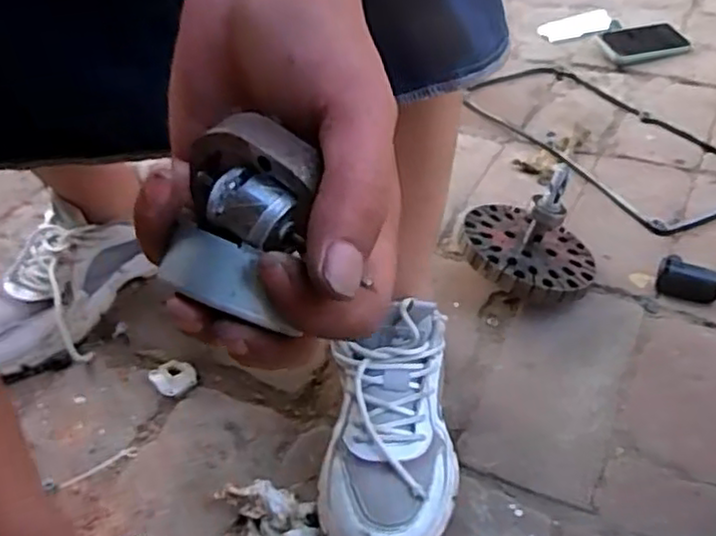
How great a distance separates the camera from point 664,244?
0.721 meters

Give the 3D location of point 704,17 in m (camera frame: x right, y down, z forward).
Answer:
(0.600, -0.431, 1.158)

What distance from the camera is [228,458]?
0.579 m

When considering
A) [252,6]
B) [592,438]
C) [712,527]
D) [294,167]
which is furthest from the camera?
[592,438]

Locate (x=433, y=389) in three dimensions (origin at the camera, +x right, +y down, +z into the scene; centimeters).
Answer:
(6.0, 9.5, 52.4)

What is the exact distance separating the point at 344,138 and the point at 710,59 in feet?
3.486

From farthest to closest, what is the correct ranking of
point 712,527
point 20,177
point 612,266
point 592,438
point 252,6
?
point 20,177 → point 612,266 → point 592,438 → point 712,527 → point 252,6

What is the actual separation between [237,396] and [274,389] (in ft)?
0.109

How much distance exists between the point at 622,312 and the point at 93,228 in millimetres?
519

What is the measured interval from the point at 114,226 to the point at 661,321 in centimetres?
53.8

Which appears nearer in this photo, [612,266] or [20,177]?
[612,266]

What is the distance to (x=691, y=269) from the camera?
652mm

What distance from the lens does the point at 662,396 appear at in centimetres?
57.0

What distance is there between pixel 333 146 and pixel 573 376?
469 millimetres

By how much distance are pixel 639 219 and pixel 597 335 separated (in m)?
0.188

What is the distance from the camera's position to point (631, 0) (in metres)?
1.237

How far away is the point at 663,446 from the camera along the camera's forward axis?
0.538 meters

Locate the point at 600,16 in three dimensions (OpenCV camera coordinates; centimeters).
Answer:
(42.6, -43.7, 118.9)

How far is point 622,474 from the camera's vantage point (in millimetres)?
527

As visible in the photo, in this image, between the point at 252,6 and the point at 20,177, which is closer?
the point at 252,6

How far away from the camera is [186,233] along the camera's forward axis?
21.0cm

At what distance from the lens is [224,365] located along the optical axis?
0.647 metres
